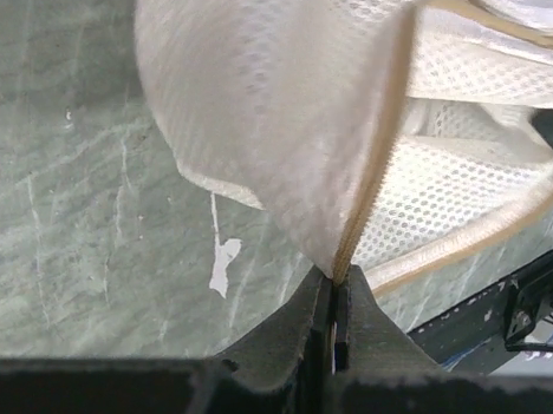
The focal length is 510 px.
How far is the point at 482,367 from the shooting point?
47.0 cm

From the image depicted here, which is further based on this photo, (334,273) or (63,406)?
(334,273)

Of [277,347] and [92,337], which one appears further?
[92,337]

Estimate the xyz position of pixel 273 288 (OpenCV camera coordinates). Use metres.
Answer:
(-0.001, 0.044, 0.280)

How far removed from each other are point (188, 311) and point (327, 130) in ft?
0.487

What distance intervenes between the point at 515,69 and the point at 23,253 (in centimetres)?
19.6

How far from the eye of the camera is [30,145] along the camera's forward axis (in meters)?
0.189

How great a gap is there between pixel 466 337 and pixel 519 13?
0.317 meters

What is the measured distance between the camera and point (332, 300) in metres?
0.110

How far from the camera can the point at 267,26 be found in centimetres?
15.3

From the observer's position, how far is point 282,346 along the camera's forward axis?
3.37 inches

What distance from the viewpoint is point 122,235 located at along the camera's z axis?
0.221 m

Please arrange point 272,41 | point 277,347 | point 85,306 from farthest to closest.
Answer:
1. point 85,306
2. point 272,41
3. point 277,347

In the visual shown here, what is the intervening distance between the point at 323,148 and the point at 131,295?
136mm

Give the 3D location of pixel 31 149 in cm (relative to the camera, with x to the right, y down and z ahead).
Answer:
(-8.3, -2.0, 19.0)

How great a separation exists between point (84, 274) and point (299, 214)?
123 mm

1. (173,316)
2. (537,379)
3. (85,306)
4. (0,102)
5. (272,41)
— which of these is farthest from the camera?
(173,316)

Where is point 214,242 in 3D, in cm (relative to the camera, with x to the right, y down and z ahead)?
(-2.8, 1.7, 24.7)

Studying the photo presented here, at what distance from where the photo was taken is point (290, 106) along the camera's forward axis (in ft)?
0.473

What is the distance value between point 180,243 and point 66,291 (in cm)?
4.8

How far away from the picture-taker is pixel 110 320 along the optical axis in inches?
9.30

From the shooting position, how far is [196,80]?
6.10 inches

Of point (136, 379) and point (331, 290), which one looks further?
point (331, 290)
